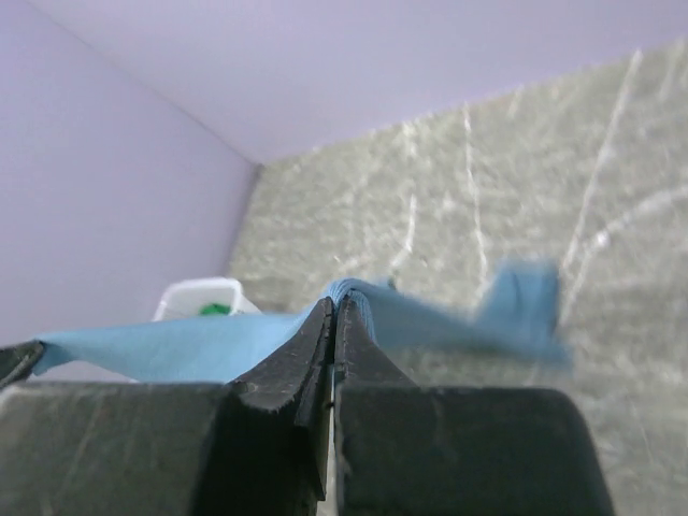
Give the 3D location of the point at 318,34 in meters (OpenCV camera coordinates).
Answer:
(-0.052, -0.340, 0.644)

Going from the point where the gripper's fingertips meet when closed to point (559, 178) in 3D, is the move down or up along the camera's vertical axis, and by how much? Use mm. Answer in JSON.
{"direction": "up", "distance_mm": 119}

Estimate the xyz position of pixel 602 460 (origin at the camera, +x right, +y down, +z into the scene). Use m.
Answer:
(0.241, 0.197, 0.402)

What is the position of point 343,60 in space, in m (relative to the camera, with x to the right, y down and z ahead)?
(-0.015, -0.318, 0.683)

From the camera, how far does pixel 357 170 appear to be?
0.81m

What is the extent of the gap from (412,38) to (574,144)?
0.900 ft

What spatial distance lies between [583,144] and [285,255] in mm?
543

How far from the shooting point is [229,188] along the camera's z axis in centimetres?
102.8

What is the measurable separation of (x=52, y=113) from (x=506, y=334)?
0.84 meters

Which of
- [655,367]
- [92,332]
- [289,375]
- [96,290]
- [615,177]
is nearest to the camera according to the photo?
[289,375]

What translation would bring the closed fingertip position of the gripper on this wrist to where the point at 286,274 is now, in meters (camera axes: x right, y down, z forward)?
(-0.122, 0.017, 0.665)

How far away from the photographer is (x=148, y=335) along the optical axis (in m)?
0.30

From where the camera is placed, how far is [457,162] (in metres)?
0.66

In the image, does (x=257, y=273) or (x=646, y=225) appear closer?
(x=646, y=225)

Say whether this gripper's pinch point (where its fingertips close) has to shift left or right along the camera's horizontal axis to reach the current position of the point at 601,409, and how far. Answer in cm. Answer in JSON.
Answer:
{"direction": "right", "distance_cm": 25.5}

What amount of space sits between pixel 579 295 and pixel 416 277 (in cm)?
22.1

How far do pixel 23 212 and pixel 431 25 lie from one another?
2.384 feet

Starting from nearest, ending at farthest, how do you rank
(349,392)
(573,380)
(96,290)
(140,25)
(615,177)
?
(349,392)
(573,380)
(615,177)
(140,25)
(96,290)

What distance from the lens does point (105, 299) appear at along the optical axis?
80.3 cm

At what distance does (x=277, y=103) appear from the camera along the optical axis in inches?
32.57

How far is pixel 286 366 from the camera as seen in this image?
8.6cm

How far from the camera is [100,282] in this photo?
79.7 centimetres

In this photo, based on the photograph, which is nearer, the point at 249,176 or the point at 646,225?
the point at 646,225

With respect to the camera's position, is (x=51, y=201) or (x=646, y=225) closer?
(x=646, y=225)

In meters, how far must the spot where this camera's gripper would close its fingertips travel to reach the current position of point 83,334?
0.29

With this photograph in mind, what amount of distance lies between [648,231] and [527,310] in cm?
15.4

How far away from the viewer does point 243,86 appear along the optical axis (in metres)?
0.80
